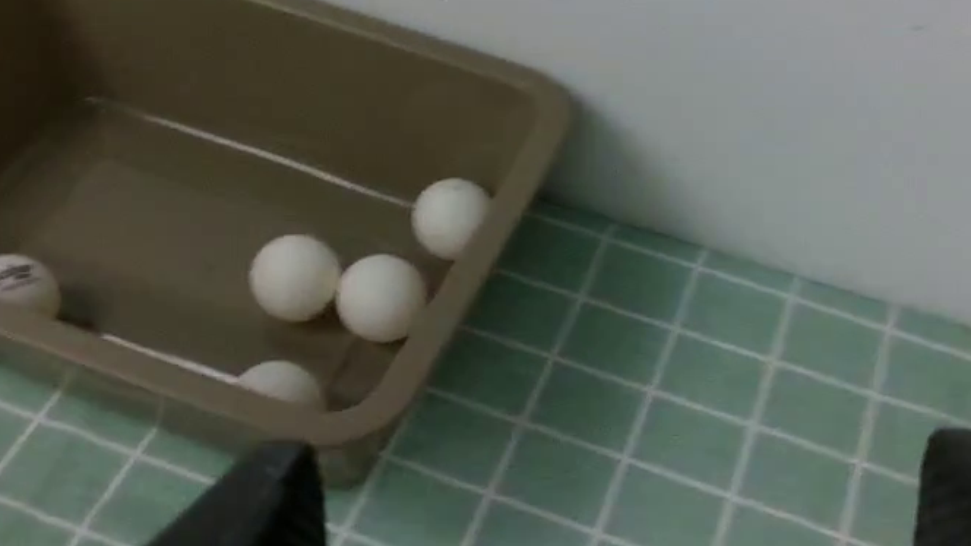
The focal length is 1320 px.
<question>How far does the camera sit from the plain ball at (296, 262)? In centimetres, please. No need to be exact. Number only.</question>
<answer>59</answer>
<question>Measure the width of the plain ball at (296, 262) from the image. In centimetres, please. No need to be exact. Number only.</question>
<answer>4</answer>
